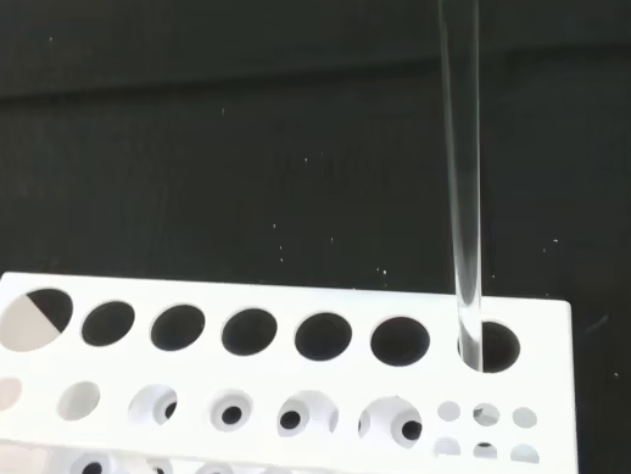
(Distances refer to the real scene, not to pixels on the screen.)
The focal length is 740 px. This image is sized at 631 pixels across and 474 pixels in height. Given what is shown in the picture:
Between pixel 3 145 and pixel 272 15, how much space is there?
0.204 meters

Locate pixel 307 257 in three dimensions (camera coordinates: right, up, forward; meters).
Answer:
(-0.004, -0.012, 0.412)

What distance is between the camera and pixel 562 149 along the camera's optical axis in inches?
17.01

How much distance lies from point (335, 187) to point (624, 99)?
18.2 centimetres

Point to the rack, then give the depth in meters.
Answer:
(255, 366), 0.275 meters

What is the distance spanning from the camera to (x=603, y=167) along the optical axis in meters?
0.420

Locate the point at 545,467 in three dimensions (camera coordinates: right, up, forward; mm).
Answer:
(73, -74, 235)

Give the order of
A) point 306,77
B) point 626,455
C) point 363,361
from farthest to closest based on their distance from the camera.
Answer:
point 306,77, point 626,455, point 363,361

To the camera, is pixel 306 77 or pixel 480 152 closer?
pixel 480 152

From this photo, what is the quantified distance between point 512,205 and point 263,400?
0.210 metres

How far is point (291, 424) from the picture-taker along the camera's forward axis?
356mm

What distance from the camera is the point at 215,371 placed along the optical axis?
0.904 ft

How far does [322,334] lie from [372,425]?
2.11 inches

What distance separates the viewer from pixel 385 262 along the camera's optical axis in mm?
402

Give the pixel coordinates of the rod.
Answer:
(462, 171)

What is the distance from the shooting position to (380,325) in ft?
0.926

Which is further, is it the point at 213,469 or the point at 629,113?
the point at 629,113

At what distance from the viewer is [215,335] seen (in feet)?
0.935

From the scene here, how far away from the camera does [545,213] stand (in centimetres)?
40.7
